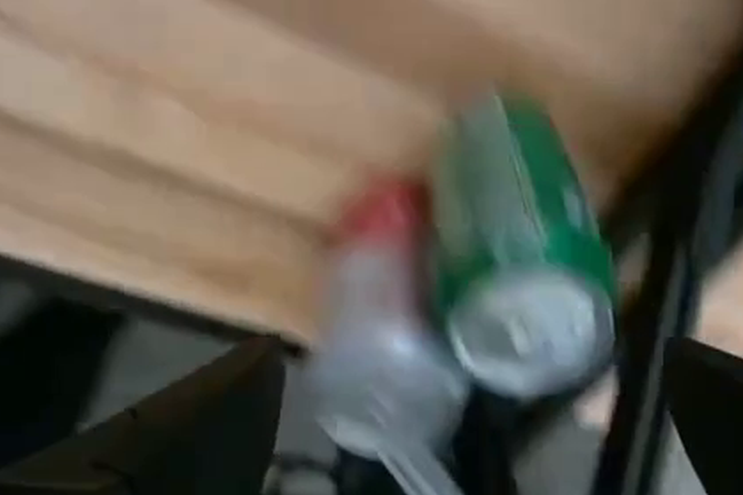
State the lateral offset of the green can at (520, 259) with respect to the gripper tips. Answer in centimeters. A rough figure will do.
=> Right: 2 centimeters.
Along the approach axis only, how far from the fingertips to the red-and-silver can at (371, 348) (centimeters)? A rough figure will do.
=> 10 centimeters.
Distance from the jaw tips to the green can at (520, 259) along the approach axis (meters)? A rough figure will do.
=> 0.08 meters.
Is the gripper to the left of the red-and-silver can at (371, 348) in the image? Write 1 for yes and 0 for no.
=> 0
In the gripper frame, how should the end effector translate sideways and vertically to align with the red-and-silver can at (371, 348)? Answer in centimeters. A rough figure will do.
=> Left: 3 centimeters and down: 5 centimeters.
